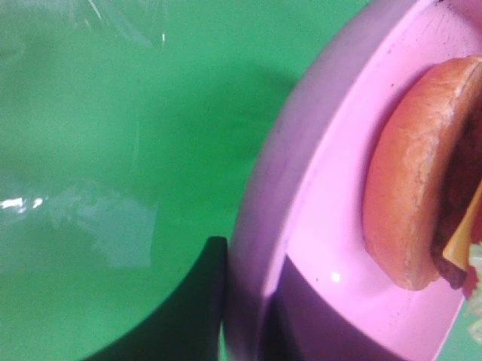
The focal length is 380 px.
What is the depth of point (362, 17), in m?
0.094
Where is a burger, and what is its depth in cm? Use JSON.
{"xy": [410, 188], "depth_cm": 13.9}
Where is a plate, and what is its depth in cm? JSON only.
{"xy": [331, 226], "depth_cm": 14.5}
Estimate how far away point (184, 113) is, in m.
0.233
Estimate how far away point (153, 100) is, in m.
0.217
